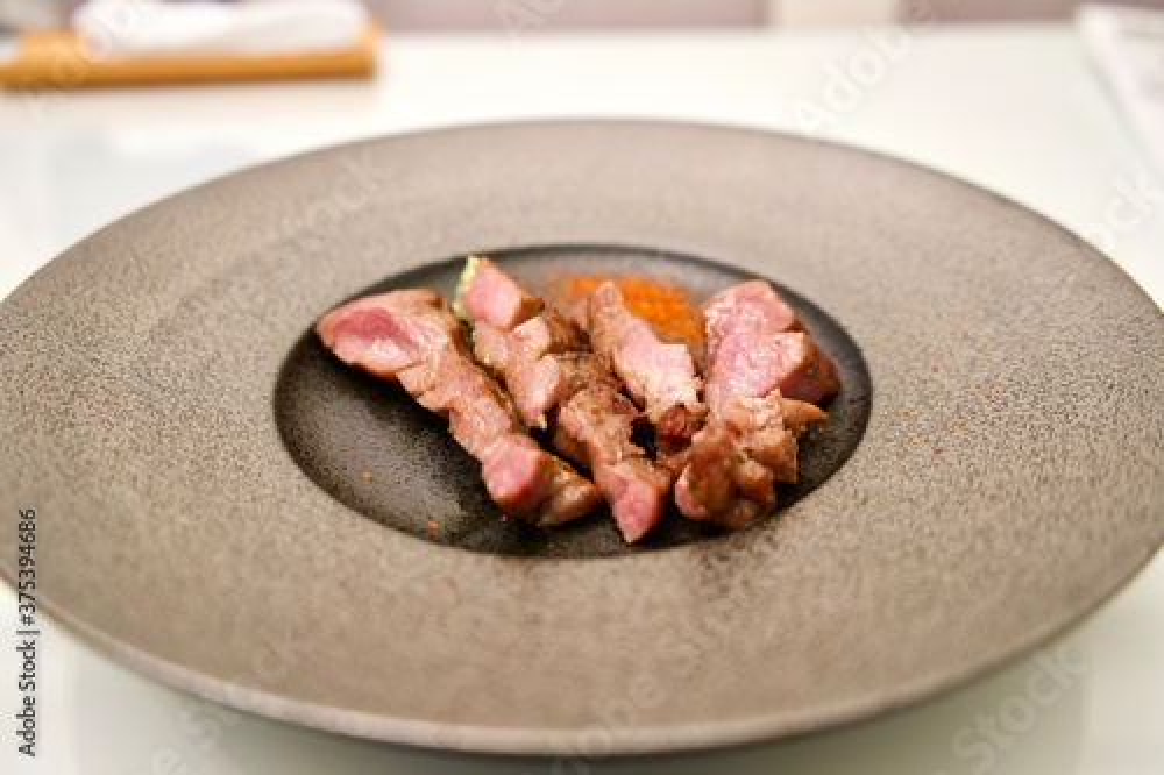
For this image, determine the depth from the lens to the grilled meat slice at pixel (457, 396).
~14.9 in
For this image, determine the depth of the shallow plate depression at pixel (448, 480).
~14.4 in
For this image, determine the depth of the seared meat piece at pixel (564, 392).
~15.0 in
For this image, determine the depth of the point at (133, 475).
~13.4 in
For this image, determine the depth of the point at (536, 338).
~15.5 in
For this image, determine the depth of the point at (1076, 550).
~12.4 in
